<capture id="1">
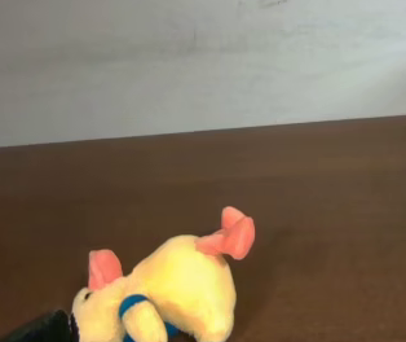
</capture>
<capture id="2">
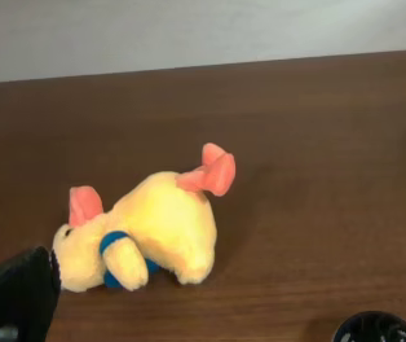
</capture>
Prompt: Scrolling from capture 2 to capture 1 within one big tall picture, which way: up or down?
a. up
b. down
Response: a.

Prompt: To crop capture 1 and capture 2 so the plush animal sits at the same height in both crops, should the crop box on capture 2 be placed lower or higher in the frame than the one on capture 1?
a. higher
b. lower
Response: a.

